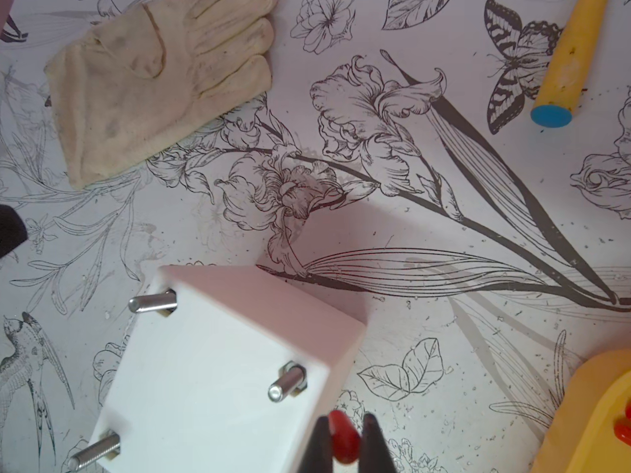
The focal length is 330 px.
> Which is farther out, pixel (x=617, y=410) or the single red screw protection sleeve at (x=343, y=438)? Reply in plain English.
In this photo, of pixel (x=617, y=410) and the single red screw protection sleeve at (x=343, y=438), the more distant one is pixel (x=617, y=410).
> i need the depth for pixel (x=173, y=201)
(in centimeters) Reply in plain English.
Relative to the camera, pixel (x=173, y=201) sits at a depth of 32.3cm.
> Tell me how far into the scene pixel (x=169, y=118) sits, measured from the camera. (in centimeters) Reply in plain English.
Pixel (x=169, y=118) sits 32.1cm from the camera.
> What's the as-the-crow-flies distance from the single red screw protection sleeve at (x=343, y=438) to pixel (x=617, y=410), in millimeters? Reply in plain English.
From the single red screw protection sleeve at (x=343, y=438) to pixel (x=617, y=410) it is 231mm.
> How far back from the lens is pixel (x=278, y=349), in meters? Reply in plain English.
In camera coordinates, pixel (x=278, y=349) has a depth of 0.163m.
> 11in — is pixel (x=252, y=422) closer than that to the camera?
yes
